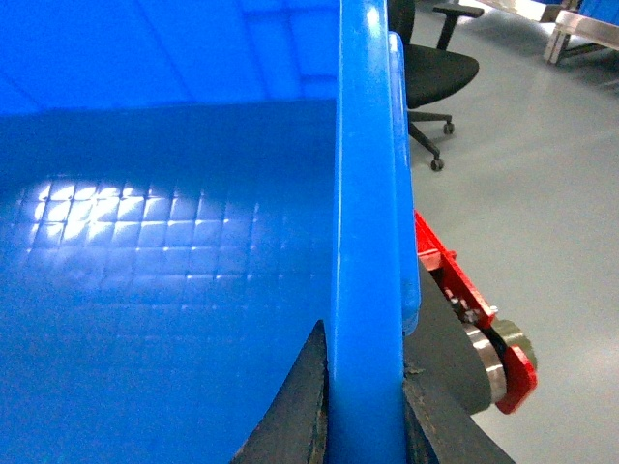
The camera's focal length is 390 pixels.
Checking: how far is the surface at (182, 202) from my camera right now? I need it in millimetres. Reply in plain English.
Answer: In this image, the depth of the surface at (182, 202) is roughly 298 mm.
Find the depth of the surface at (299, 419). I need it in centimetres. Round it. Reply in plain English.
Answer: The surface at (299, 419) is at a depth of 7 cm.
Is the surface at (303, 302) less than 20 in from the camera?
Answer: yes
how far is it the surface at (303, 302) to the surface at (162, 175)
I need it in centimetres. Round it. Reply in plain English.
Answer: Between the surface at (303, 302) and the surface at (162, 175), the distance is 16 cm.
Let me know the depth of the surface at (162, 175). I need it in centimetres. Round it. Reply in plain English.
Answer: The surface at (162, 175) is at a depth of 31 cm.
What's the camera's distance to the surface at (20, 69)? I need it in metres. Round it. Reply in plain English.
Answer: Relative to the camera, the surface at (20, 69) sits at a depth of 0.29 m.
